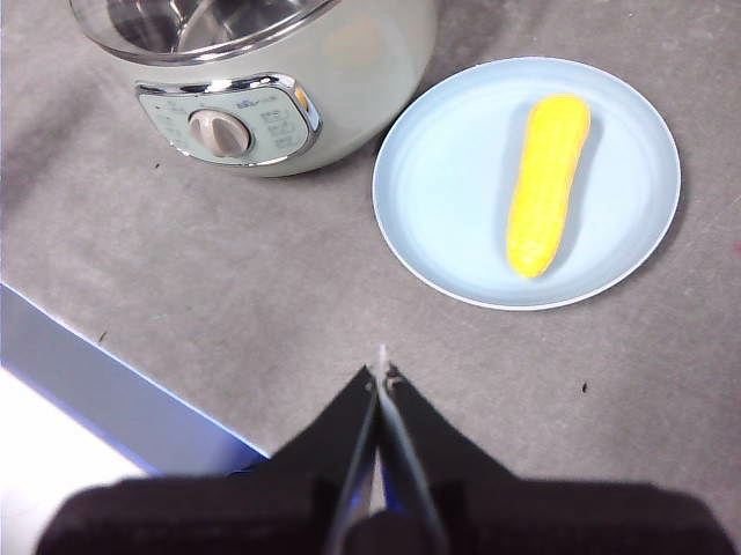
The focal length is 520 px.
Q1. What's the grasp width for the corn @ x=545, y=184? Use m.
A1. 0.034 m

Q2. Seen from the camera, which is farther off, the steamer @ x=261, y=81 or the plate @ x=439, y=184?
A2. the plate

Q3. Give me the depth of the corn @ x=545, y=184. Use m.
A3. 0.334 m

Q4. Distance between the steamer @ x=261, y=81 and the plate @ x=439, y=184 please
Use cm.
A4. 14.5 cm

